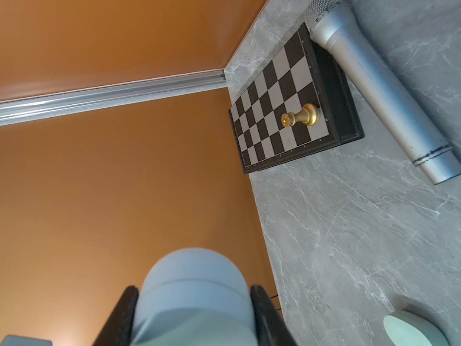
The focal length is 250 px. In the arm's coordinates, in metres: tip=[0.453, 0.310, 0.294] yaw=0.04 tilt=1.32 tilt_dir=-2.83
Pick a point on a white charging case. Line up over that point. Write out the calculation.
White charging case: pixel (195, 312)
Spot straight below the gripper: right of the image
Error right in the image: about 0.011 m, ignoring height (the point only appears left of the landing spot because of the viewpoint)
Error up in the image: about 0.021 m
Image right, in the arm's axes = (cos(yaw), sin(yaw)) = (cos(0.04), sin(0.04)) = (0.999, 0.040)
Image up, in the arm's axes = (-sin(yaw), cos(yaw)) = (-0.040, 0.999)
Move = error right * image right + error up * image up = 0.011 * (0.999, 0.040) + 0.021 * (-0.040, 0.999) = (0.010, 0.021) m
Target = tip + move = (0.453, 0.310) + (0.010, 0.021) = (0.463, 0.331) m
Length of the move = sqrt(0.010^2 + 0.021^2) = 0.023 m
Lined up before moving (within 0.02 m)? 0.023 >= 0.02, so no
